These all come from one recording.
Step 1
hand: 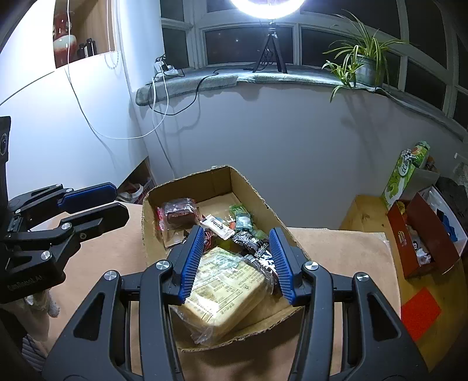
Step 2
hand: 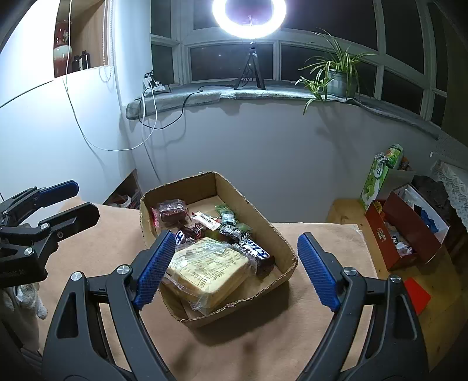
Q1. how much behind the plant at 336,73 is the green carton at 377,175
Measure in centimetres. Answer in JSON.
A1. {"value_cm": 14.6}

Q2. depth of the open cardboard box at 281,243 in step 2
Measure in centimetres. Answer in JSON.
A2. {"value_cm": 23.6}

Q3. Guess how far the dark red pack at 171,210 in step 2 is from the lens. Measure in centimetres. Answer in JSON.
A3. {"value_cm": 31.8}

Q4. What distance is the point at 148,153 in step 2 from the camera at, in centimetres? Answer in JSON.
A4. {"value_cm": 75.0}

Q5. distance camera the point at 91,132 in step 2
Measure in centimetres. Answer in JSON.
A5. {"value_cm": 49.1}

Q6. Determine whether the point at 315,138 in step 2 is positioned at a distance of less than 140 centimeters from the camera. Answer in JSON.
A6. {"value": true}

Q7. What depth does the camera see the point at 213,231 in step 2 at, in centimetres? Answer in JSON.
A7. {"value_cm": 29.0}

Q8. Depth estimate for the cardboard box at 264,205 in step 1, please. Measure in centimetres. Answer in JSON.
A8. {"value_cm": 25.2}

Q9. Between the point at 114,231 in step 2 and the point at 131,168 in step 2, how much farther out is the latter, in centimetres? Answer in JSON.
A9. {"value_cm": 46.5}

